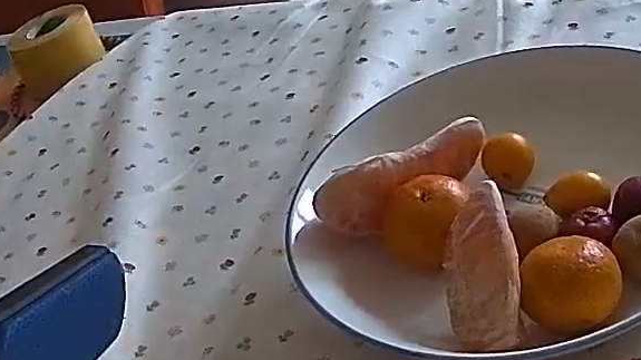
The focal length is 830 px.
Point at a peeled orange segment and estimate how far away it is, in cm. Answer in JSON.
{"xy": [352, 202], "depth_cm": 36.1}
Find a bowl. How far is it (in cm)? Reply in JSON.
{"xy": [613, 110], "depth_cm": 39.8}
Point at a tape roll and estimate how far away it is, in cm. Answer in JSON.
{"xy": [56, 46], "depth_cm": 65.8}
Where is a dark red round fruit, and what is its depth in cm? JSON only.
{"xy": [638, 196], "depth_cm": 33.3}
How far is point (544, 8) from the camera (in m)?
0.55
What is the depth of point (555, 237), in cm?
33.1
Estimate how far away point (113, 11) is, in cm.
122.3
